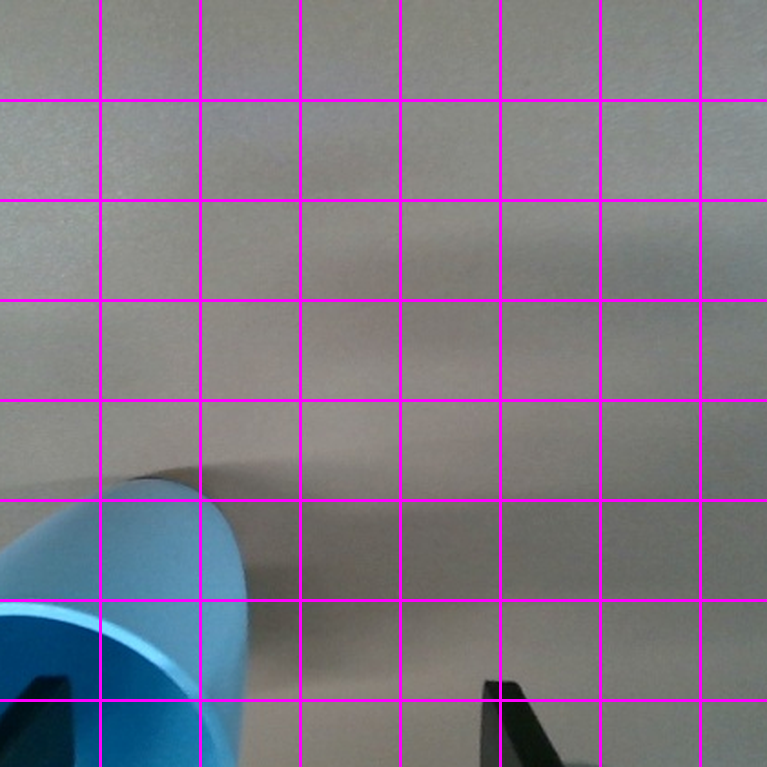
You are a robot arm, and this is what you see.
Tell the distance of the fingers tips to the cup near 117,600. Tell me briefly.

About 0.050 m from the cup near 117,600.

